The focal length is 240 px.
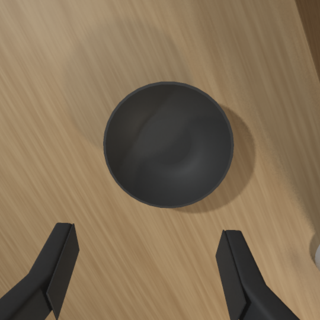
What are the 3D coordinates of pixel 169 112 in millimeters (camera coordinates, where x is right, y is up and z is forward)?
(12, 59, 306)

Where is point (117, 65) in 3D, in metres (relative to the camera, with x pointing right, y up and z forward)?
(-0.053, 0.118, 0.299)

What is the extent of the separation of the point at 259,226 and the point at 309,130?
143 mm

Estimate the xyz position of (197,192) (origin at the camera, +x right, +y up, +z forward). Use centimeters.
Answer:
(4.6, -4.1, 30.1)

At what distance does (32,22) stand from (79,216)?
0.885 feet

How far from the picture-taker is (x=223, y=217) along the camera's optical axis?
346mm

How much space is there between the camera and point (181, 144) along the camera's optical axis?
317 millimetres

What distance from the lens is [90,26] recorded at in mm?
288

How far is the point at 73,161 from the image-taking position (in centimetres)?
33.9

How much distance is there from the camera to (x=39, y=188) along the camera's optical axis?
356mm

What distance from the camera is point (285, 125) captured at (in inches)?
12.01

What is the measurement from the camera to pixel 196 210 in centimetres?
34.6

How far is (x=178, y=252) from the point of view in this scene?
368mm

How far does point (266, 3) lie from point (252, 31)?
29 mm

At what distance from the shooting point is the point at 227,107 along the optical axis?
30.4cm

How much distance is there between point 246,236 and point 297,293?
12.2cm
